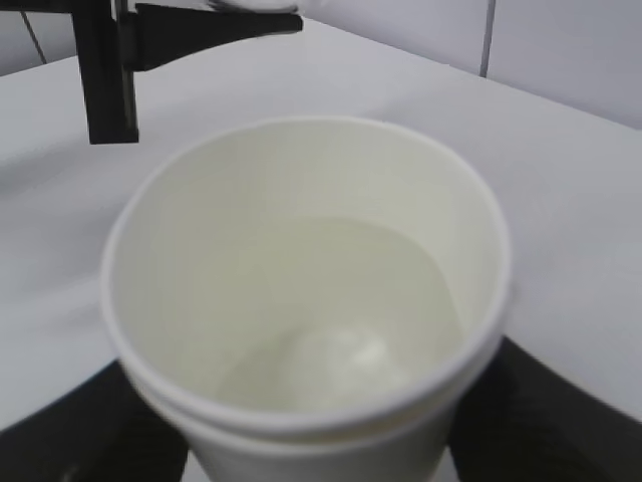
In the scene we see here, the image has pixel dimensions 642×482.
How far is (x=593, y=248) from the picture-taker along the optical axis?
26.8 centimetres

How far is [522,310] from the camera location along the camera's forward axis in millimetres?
240

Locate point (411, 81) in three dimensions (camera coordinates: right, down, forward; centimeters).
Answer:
(8.4, -13.4, 46.8)

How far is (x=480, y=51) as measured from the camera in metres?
0.457

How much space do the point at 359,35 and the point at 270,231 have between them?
52.9 centimetres

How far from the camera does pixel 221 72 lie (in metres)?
0.538

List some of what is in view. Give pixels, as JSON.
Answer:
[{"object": "cup", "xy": [302, 302]}]

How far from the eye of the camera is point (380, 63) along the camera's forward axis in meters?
0.510

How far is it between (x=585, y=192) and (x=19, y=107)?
21.13 inches

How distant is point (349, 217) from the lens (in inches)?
4.81

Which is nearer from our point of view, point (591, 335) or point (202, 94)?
point (591, 335)

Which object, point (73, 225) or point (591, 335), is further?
point (73, 225)

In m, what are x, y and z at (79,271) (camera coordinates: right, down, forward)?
(-0.147, 0.029, 0.299)

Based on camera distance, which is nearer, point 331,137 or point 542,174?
point 331,137

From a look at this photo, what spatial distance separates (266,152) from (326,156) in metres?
0.014

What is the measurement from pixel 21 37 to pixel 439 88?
1.776ft

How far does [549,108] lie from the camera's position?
0.395 m

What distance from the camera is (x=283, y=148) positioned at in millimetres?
114
